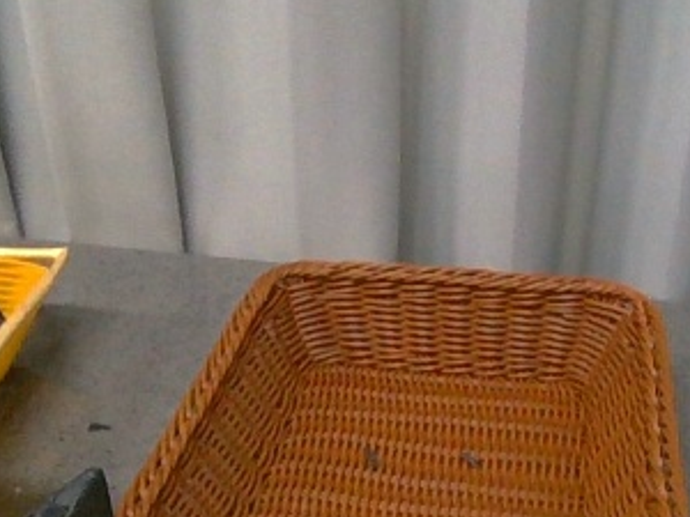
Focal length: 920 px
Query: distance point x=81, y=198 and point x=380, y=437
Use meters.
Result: 0.347 m
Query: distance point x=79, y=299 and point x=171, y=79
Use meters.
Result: 0.177 m
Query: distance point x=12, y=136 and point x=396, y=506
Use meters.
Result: 0.457 m
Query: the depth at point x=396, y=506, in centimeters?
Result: 46.6 cm
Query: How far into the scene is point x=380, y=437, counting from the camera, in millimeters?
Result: 516 mm
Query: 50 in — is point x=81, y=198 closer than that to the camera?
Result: Yes
